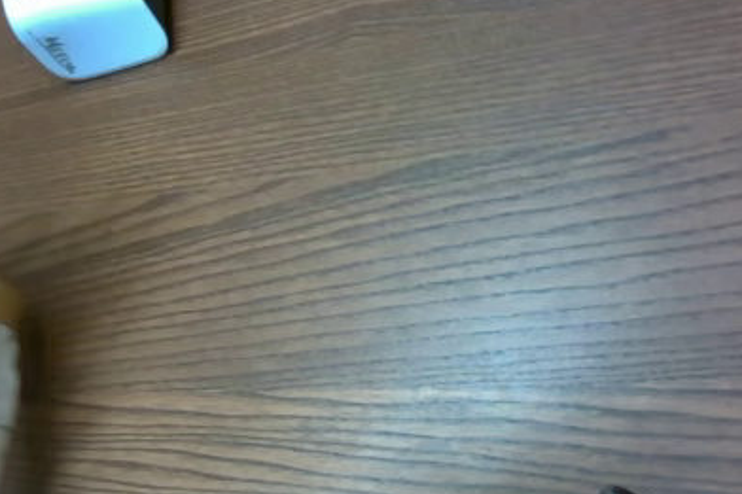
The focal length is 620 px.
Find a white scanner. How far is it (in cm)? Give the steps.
Location: (86, 2)
Opposite edges: (8, 18), (165, 18)
Size in pixels = 165 - 8 = 157 px
Physical size ≈ 9.4 cm
Distance = focal length × physical size / size in pixels = 620 × 9.4 / 157 = 37.1 cm
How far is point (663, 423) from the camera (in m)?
0.265
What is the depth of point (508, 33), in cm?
32.4
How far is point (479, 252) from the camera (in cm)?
30.6
